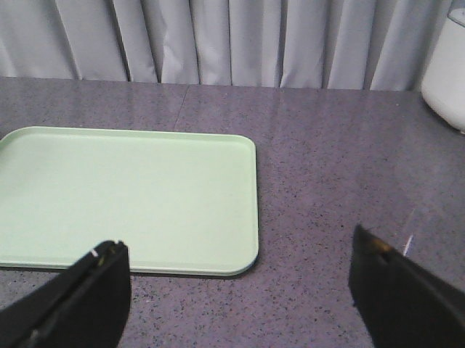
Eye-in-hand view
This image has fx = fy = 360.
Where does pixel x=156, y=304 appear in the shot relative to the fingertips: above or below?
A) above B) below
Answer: B
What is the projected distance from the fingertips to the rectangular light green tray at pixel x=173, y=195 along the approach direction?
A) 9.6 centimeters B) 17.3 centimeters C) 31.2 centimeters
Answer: C
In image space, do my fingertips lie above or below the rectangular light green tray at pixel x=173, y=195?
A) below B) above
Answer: A
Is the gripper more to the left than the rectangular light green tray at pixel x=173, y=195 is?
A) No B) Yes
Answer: A
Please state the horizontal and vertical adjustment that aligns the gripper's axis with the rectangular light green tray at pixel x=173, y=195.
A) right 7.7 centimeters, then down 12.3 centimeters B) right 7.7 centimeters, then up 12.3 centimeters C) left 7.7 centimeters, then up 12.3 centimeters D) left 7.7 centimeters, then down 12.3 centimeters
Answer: D
